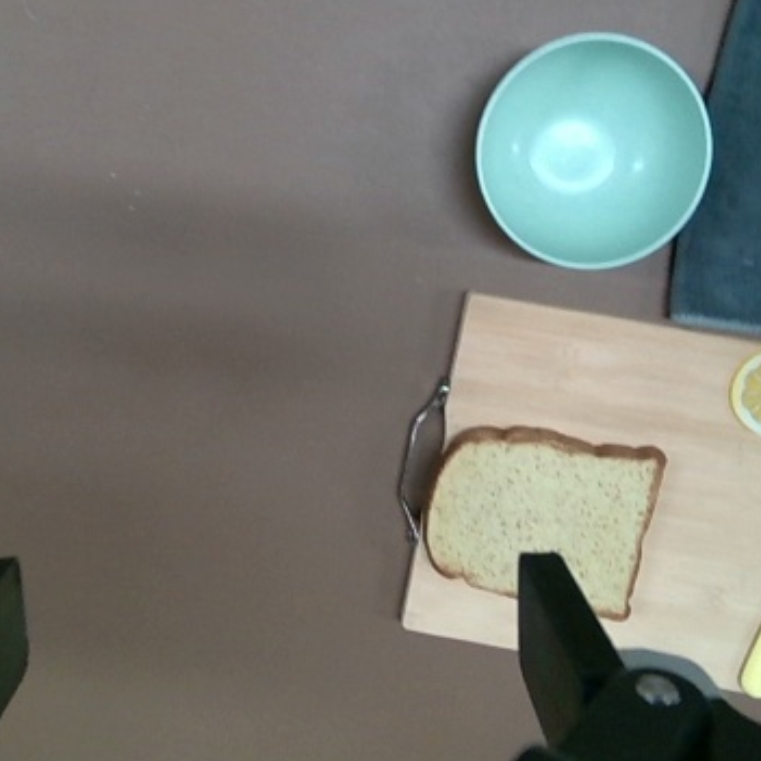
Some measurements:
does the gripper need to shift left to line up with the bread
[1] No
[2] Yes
[1]

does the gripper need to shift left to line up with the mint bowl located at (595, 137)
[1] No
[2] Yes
[1]

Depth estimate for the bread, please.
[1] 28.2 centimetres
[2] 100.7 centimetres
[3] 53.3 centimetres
[3]

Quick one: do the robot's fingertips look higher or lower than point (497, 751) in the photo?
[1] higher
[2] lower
[1]

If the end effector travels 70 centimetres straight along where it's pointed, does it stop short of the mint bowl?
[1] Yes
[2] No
[2]

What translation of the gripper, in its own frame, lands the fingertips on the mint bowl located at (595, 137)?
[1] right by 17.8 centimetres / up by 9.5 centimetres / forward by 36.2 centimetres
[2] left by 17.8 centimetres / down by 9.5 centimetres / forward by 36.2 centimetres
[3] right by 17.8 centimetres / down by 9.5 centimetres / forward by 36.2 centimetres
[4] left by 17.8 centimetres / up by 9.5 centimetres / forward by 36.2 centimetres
[1]

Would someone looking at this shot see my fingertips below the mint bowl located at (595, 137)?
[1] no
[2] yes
[2]

